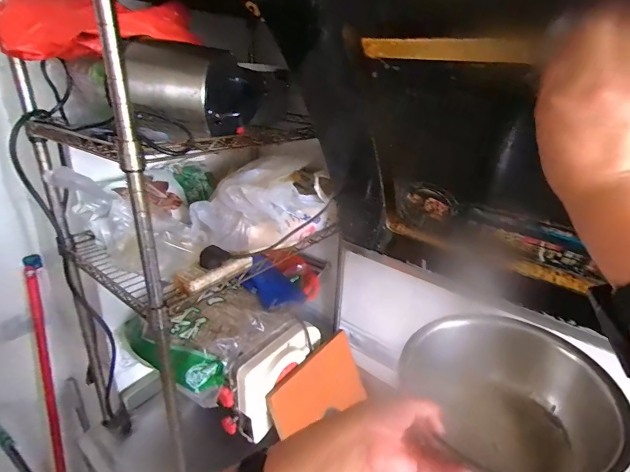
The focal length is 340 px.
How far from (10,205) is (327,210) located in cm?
77.2

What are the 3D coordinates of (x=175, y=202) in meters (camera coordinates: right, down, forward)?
(-0.285, -0.074, 0.743)

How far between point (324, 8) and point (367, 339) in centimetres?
81.3

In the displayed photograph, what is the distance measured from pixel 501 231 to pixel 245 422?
2.164 feet

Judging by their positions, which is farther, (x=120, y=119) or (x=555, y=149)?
(x=120, y=119)

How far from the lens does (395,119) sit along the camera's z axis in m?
0.617

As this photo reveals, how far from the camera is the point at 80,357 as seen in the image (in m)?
1.091

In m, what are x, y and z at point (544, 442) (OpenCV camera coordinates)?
(0.288, 0.258, 0.422)

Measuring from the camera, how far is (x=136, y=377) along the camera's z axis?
2.968ft

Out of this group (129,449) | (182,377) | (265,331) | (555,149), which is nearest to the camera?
(555,149)

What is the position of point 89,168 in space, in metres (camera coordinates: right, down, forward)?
(-0.390, -0.120, 0.634)

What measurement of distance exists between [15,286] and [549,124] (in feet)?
4.786

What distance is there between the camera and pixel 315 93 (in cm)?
62.2

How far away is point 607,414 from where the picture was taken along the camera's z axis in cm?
38.8

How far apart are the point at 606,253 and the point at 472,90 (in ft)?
1.504

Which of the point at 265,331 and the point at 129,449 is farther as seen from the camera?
the point at 129,449

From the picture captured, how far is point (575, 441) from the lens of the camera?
1.324 ft

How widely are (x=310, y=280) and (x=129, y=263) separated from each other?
420 mm

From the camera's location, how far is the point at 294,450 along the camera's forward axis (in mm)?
341

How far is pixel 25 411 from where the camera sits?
1.066 metres

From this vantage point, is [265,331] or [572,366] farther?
[265,331]

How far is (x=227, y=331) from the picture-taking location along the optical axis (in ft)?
2.446

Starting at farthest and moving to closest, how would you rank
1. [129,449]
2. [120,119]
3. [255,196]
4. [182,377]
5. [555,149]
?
[129,449] → [182,377] → [255,196] → [120,119] → [555,149]
